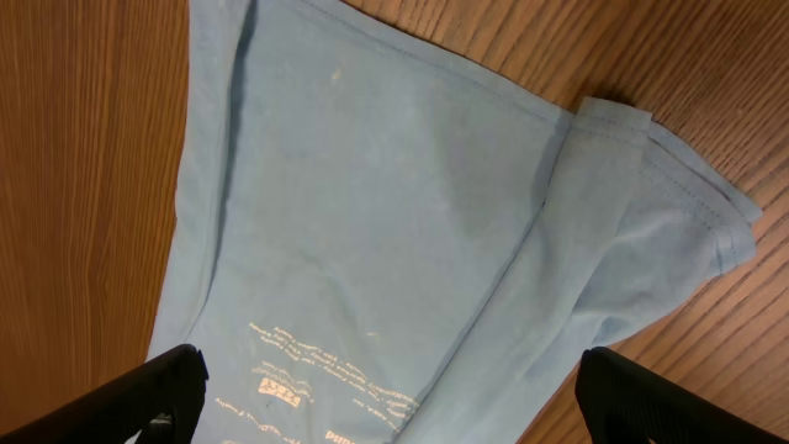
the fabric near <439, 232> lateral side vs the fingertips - Right
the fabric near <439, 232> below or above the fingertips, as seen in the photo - Above
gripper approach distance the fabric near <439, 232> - 0.16 m
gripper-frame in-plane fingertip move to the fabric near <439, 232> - Right 0.03 m, down 0.04 m
